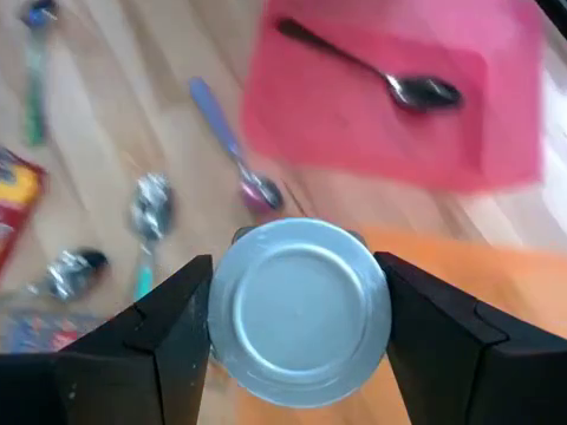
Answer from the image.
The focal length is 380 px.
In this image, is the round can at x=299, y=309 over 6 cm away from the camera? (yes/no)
yes
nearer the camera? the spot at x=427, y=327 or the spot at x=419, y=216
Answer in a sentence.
That would be the spot at x=427, y=327.
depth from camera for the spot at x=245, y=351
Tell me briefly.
Maybe 8.9 cm.
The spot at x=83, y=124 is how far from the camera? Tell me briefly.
Maybe 36.4 cm.
